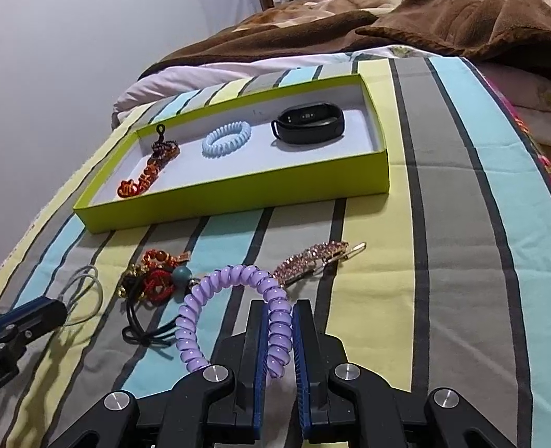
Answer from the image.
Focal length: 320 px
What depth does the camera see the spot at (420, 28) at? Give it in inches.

20.4

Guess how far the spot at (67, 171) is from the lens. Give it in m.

1.207

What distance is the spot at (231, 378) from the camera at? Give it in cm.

7.1

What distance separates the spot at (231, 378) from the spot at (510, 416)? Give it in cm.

12.0

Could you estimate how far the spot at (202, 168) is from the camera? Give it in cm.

29.8

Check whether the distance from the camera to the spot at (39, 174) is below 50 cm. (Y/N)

N

